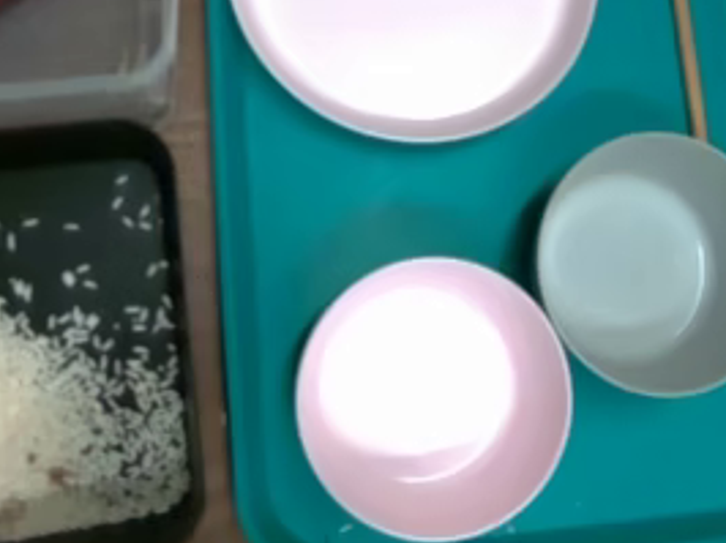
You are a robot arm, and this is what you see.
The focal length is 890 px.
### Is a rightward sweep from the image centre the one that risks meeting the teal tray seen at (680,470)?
yes

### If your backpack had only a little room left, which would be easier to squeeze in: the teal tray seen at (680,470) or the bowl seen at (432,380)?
the bowl

